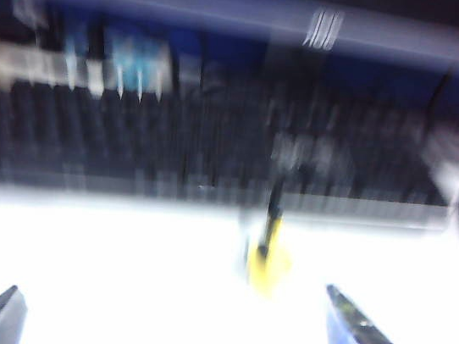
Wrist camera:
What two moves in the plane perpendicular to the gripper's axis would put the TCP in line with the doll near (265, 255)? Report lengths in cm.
4.5 cm right, 12.1 cm down.

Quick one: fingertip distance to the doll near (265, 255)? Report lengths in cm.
About 17.6 cm.

